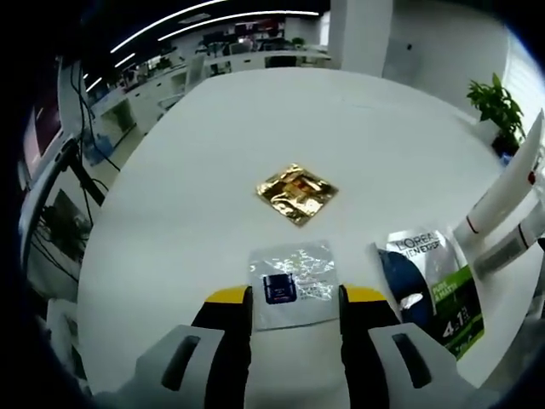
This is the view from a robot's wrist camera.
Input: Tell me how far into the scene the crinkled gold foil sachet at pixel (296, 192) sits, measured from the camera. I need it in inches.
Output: The camera is 7.3 in from the crinkled gold foil sachet at pixel (296, 192).
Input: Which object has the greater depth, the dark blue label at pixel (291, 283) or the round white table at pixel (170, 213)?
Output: the round white table
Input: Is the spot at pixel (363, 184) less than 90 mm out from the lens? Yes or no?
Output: No
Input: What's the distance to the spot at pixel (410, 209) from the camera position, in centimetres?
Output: It's roughly 17.3 cm from the lens.
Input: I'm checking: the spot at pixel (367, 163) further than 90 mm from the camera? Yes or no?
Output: Yes
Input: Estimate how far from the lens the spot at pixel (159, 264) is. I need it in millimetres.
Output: That's 133 mm.
